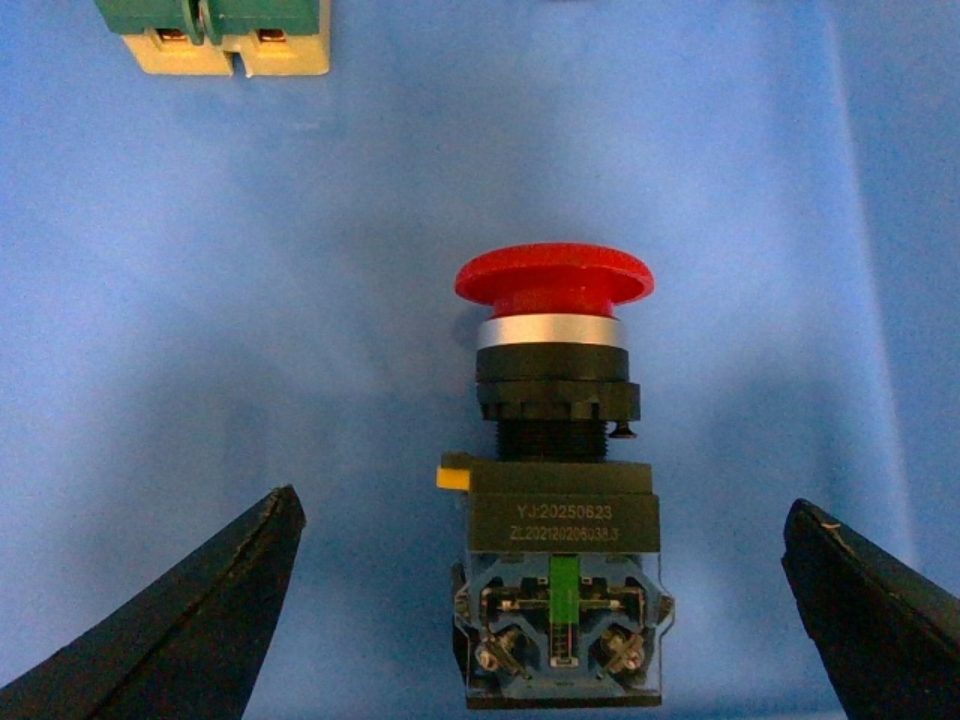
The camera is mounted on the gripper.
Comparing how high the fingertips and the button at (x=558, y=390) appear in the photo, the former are lower.
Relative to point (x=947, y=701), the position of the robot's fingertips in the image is higher.
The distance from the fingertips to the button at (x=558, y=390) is 2 cm.
